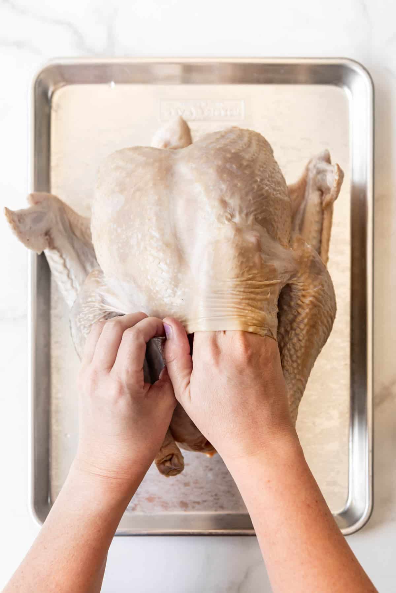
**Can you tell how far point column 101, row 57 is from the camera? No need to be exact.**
About 77 cm.

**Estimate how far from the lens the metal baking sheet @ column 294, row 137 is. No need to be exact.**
I'd estimate 78 cm.

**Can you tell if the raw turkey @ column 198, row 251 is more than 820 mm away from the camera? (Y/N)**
N

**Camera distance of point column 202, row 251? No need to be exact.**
About 56 cm from the camera.

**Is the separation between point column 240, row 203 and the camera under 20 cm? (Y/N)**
N

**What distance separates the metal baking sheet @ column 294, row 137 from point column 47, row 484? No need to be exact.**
43 cm or so.

